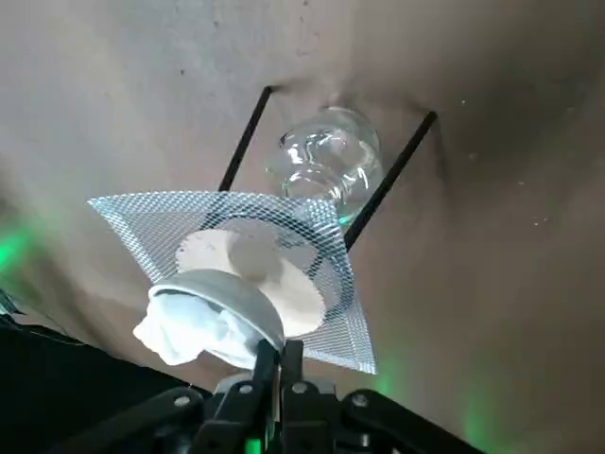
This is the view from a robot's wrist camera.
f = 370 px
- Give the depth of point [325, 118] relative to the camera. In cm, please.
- Around 22.8 cm.
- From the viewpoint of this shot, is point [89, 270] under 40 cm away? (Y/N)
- N.
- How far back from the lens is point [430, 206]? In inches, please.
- It's roughly 10.7 in from the lens.
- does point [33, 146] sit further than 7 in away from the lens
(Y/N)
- Y.
